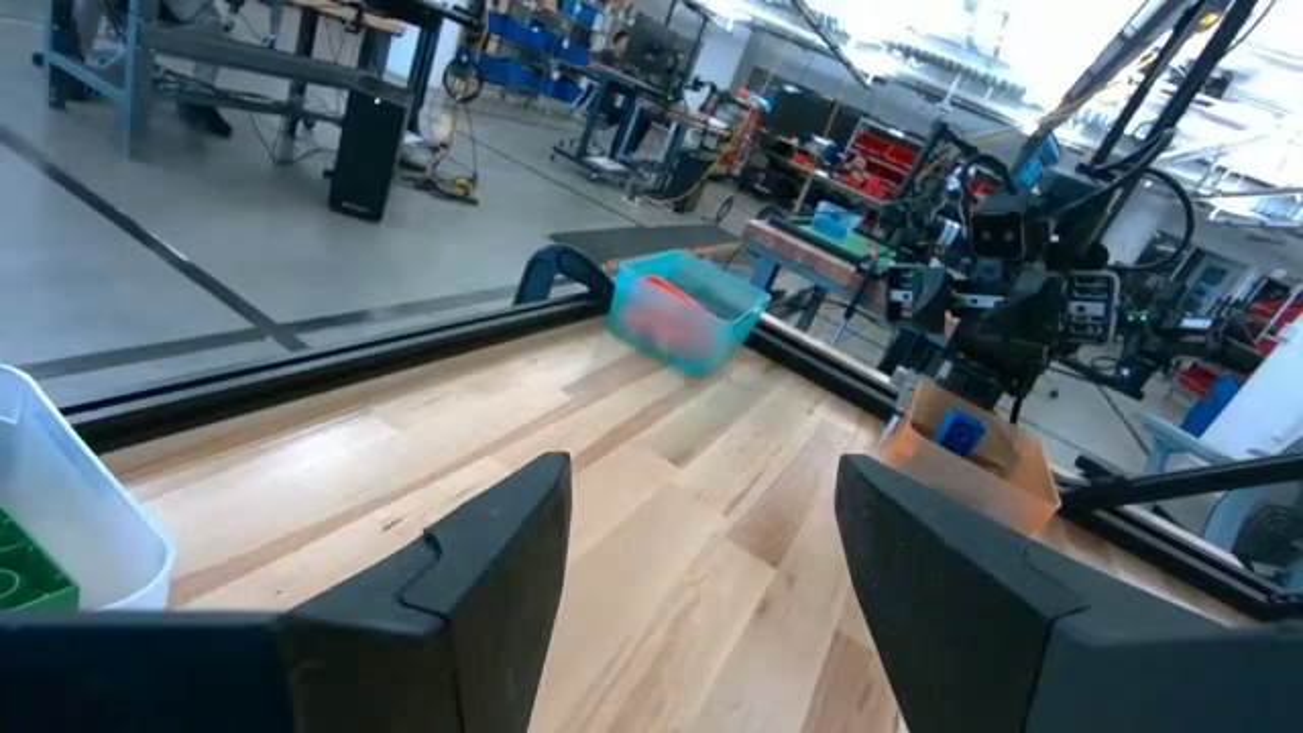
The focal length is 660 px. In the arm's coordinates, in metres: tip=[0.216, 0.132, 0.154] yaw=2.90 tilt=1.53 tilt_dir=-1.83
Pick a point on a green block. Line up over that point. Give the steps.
Green block: at (37, 589)
Spot straight below the gripper: below the picture
Offset right in the picture ≈ -0.164 m
Offset up in the picture ≈ 0.071 m
Picture right, in the arm's axes = (cos(yaw), sin(yaw)) = (cos(2.90), sin(2.90)) = (-0.971, 0.239)
Picture up, in the arm's axes = (-sin(yaw), cos(yaw)) = (-0.239, -0.971)
Move = offset right * picture right + offset up * picture up = -0.164 * (-0.971, 0.239) + 0.071 * (-0.239, -0.971) = (0.142, -0.108) m
Goal = tip + move = (0.216, 0.132) + (0.142, -0.108) = (0.358, 0.024) m
Distance to move = sqrt(0.142^2 + (-0.108)^2) = 0.178 m
Lined up to begin with (within 0.02 m)? 0.178 >= 0.02, so no
